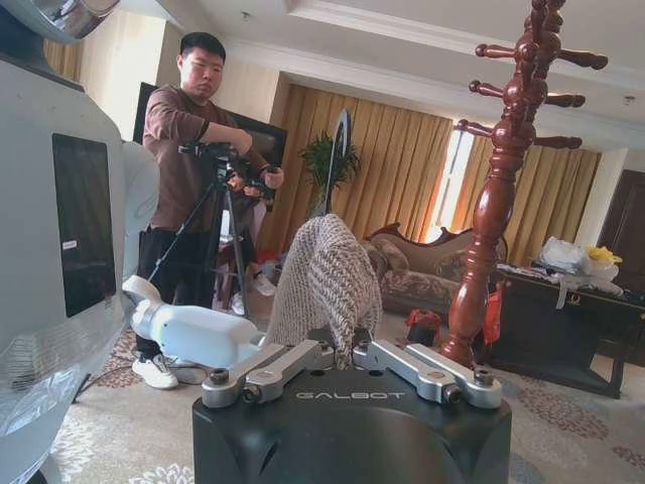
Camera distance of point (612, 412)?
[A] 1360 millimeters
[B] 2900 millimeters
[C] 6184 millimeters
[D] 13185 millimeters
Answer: [B] 2900 millimeters
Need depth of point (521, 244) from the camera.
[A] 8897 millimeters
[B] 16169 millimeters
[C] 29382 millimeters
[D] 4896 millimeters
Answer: [D] 4896 millimeters
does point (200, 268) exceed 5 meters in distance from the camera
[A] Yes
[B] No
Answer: [B] No
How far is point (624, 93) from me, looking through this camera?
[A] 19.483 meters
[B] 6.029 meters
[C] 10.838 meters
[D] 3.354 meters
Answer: [D] 3.354 meters
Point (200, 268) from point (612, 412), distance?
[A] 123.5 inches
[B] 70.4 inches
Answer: [A] 123.5 inches
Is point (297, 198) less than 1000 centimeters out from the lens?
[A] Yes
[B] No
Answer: [A] Yes
